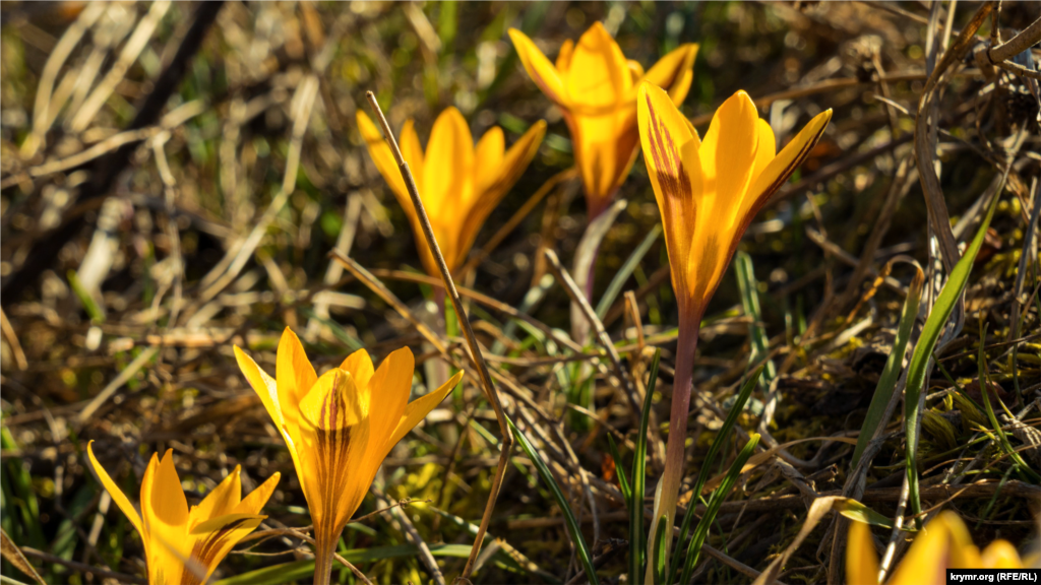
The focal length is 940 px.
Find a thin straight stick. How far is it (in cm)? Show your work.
Pixel: (466, 329)
Edge pixels: (370, 91), (466, 579)
Size in pixels = √((466 - 370)² + (579 - 91)²) = 497 px
Physical size ≈ 9.5 cm
Distance = focal length · physical size / size in pixels = 940 · 9.5 / 497 = 18.0 cm
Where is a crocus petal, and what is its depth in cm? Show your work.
Pixel: (671, 175)
Edge pixels: (657, 87), (688, 298)
Size in pixels = √((688 - 657)² + (298 - 87)²) = 213 px
Physical size ≈ 3.9 cm
Distance = focal length · physical size / size in pixels = 940 · 3.9 / 213 = 17.2 cm
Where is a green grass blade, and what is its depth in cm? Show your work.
Pixel: (928, 347)
Edge pixels: (916, 526), (994, 198)
Size in pixels = √((994 - 916)² + (526 - 198)²) = 337 px
Physical size ≈ 6.1 cm
Distance = focal length · physical size / size in pixels = 940 · 6.1 / 337 = 17.0 cm
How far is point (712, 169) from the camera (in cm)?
17.0
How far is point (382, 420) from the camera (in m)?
0.17
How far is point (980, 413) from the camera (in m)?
0.19
